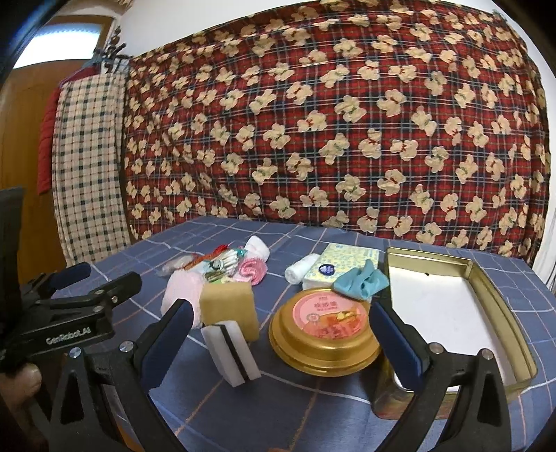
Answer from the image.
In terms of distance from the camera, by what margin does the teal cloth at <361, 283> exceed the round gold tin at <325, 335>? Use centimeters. 3.7 centimetres
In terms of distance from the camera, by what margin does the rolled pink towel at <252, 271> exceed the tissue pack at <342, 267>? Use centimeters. 5.1 centimetres
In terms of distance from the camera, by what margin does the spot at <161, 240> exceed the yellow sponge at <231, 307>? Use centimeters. 30.6 centimetres
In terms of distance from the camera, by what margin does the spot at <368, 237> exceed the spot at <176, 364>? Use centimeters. 34.8 centimetres
